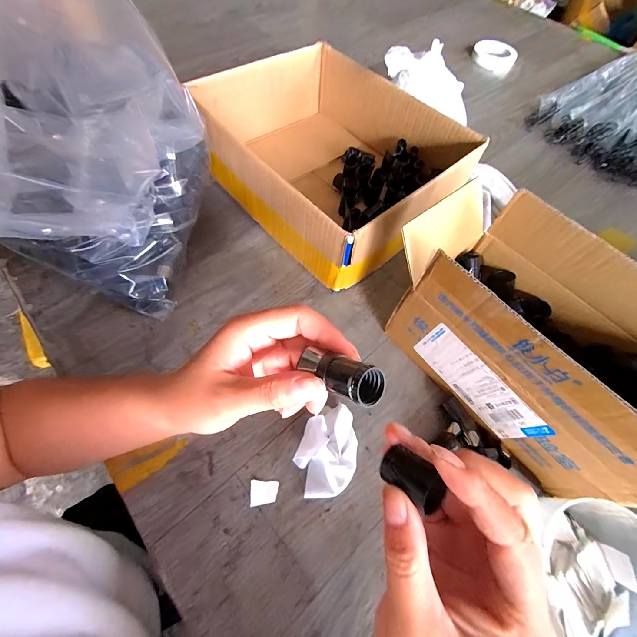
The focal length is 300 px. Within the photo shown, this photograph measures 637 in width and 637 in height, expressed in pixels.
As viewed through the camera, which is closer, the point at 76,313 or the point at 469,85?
the point at 76,313

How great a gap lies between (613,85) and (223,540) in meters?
1.062

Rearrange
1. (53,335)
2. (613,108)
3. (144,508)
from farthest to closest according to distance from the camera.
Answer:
(613,108), (53,335), (144,508)

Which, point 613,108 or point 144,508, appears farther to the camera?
point 613,108

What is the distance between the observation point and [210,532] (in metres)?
0.279

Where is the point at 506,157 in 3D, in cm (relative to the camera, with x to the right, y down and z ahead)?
(35.5, -30.4, 56.3)

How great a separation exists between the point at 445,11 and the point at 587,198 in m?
0.698

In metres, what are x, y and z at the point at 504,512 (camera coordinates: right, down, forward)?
(0.081, 0.084, 0.130)

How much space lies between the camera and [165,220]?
0.353 meters

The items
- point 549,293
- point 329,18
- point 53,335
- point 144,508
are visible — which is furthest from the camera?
point 329,18

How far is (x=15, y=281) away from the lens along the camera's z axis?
0.381 m

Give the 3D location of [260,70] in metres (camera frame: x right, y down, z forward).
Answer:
(-0.089, -0.384, 0.462)

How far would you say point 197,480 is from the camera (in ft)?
0.978

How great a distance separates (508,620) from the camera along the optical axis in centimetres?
12.5

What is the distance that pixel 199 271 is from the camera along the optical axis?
40.0 cm

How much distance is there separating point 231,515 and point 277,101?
24.02 inches

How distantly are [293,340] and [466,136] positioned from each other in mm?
406

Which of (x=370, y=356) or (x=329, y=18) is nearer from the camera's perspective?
(x=370, y=356)

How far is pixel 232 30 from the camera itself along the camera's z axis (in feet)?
2.202

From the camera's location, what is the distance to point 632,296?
26.0cm

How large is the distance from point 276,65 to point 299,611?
68.6 cm

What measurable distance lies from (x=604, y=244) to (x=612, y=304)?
6.3 centimetres

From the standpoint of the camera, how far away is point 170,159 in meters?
0.332
